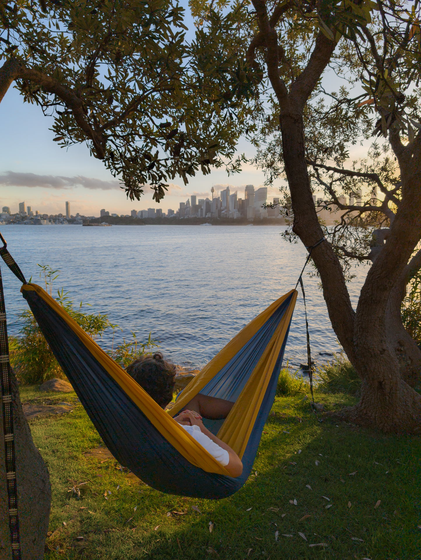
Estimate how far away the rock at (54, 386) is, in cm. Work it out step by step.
Edge pixels: (39, 387), (73, 388)
Actual size: about 39.1 cm
Apparent size = sqrt((73 - 39)^2 + (388 - 387)^2) = 34 px
Focal length: about 350 px
Distance from the camera = focal length * actual size / apparent size = 350 * 39.1 / 34 = 402.5 cm
